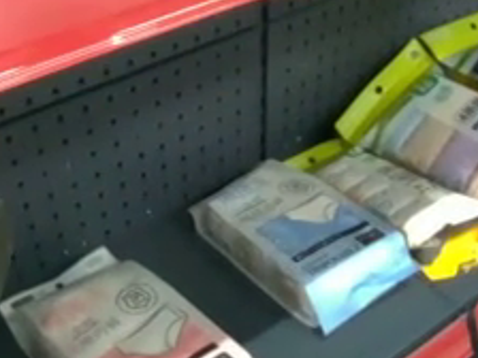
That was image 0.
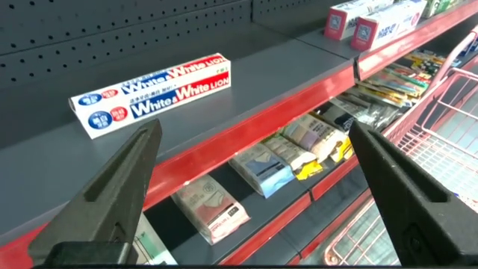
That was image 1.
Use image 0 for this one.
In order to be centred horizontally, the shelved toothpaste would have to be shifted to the left.
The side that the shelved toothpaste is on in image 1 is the left.
